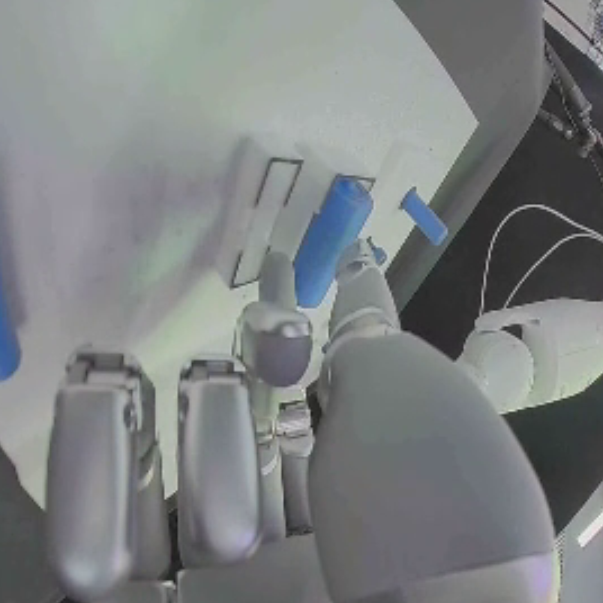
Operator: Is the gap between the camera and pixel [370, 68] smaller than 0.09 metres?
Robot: No.
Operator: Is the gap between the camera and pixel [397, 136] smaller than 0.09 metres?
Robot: No.
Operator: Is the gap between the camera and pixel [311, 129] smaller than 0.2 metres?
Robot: Yes.
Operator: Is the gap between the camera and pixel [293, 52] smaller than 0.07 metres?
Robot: No.
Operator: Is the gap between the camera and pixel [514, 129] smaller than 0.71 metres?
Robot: Yes.
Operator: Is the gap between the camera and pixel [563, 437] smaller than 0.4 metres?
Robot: No.
